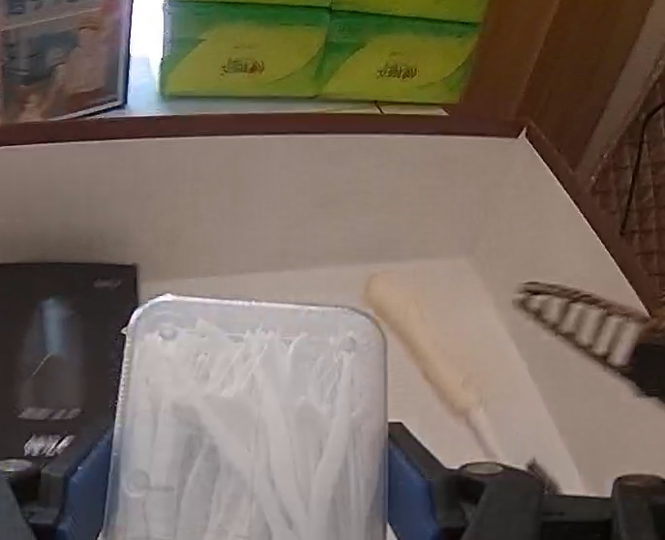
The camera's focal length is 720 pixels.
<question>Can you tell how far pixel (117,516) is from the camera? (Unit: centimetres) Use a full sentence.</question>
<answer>In camera coordinates, pixel (117,516) has a depth of 12.2 cm.</answer>
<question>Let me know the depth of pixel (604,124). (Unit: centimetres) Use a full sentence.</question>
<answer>From where the picture was taken, pixel (604,124) is about 103.6 cm away.</answer>
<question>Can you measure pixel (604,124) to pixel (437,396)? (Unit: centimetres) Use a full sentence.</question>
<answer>Pixel (604,124) and pixel (437,396) are 77.5 cm apart.</answer>
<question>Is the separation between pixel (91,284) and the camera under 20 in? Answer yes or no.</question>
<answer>yes</answer>
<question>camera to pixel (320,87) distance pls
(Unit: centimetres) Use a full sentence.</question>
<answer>The distance between the lens and pixel (320,87) is 59.1 cm.</answer>
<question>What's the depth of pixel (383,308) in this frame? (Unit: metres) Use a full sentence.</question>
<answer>Along the camera's viewing axis, pixel (383,308) is 0.448 m out.</answer>
